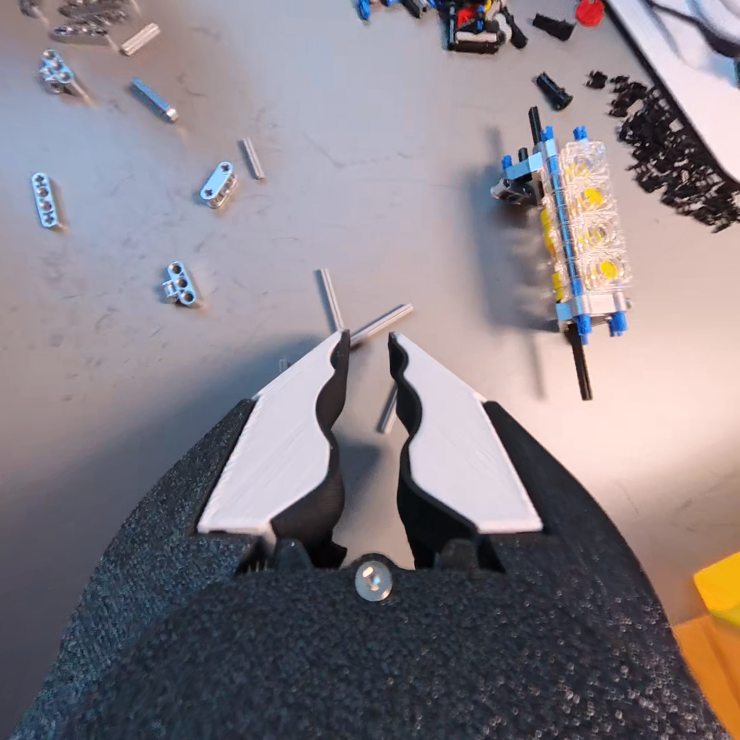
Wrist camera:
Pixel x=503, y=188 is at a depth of 16.6 cm.
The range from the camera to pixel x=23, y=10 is 18.9 cm.
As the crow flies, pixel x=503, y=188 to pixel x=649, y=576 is 20.1 cm.
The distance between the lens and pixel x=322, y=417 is 9.5 cm.
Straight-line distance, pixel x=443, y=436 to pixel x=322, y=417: 3.5 cm.
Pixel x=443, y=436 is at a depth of 8.4 cm.
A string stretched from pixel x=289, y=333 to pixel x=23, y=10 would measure 24.4 cm.
